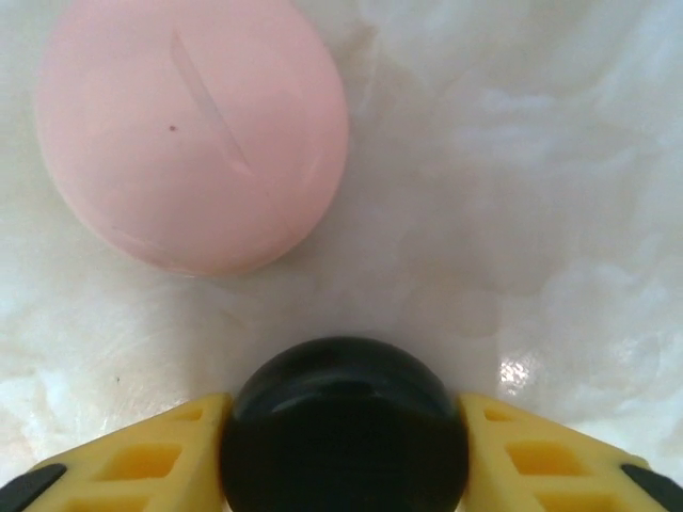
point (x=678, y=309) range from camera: 8.9 centimetres.
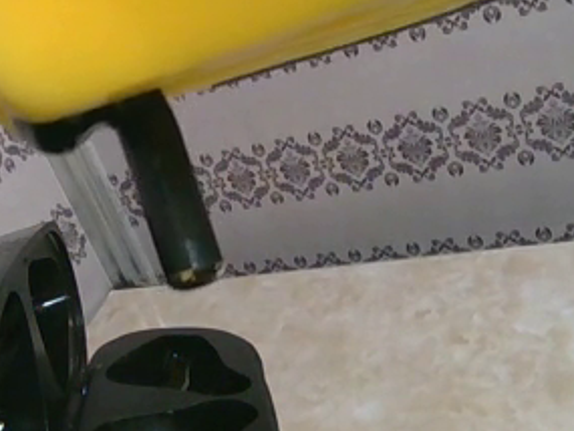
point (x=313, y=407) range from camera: 58.9 centimetres.
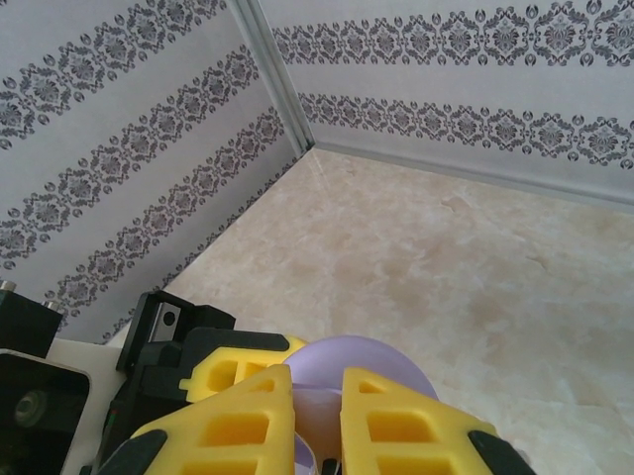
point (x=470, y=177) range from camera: 63.1 centimetres.
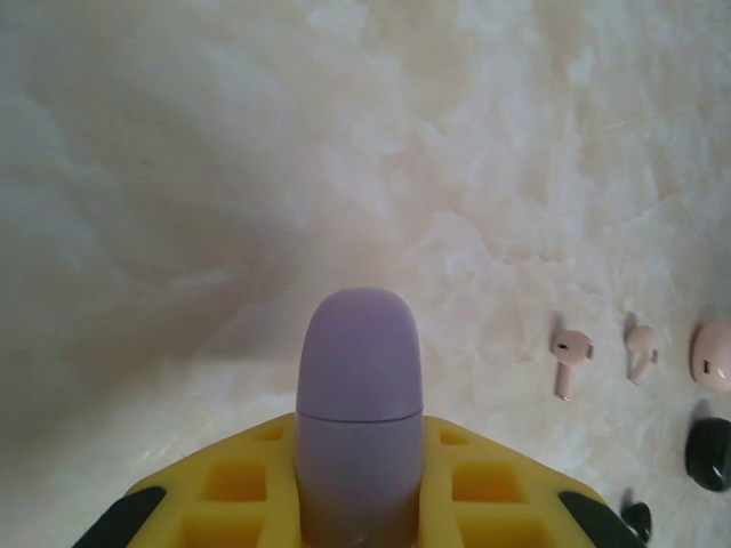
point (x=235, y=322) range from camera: 11.6 centimetres.
